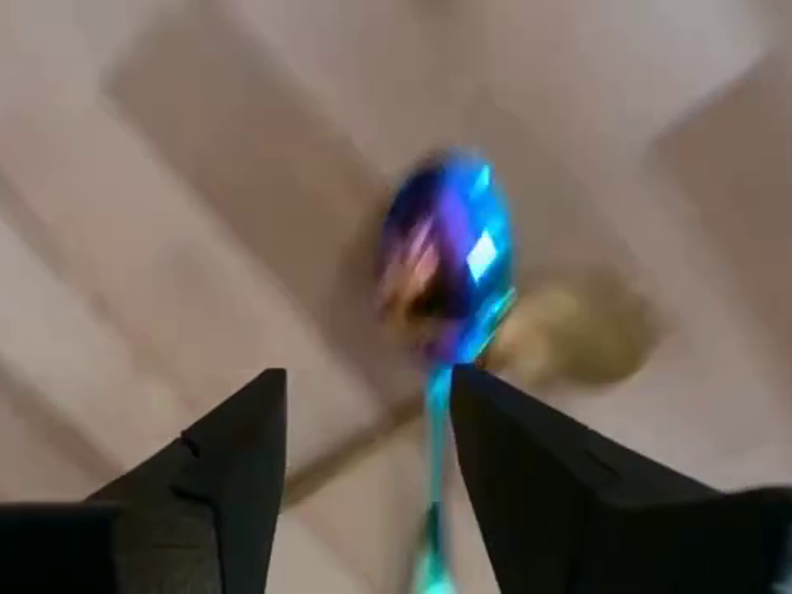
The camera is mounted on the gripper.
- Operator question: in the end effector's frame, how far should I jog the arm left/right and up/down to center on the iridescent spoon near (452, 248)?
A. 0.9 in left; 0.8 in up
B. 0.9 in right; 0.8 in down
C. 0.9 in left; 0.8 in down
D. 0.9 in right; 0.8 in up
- D.
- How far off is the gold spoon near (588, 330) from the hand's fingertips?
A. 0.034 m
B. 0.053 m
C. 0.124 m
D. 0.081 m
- D.
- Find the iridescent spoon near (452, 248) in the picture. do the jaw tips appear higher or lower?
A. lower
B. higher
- A.
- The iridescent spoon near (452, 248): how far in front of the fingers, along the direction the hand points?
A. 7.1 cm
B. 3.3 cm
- B.
